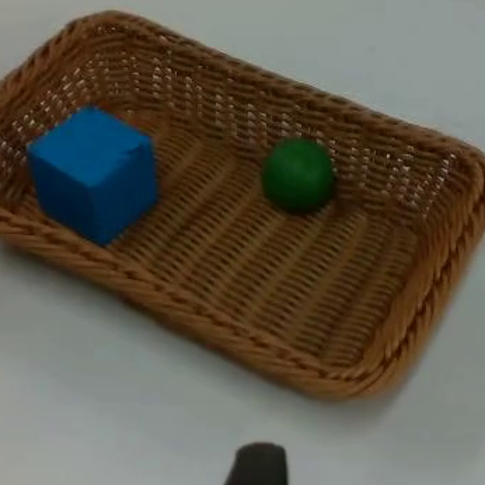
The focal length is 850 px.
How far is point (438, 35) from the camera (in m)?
0.69
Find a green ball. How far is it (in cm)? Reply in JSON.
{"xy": [299, 173], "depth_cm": 50.6}
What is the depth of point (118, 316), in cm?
48.1
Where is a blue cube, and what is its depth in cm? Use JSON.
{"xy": [93, 173], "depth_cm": 46.7}
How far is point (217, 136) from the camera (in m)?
0.56
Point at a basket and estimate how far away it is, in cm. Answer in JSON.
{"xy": [414, 334], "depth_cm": 40.4}
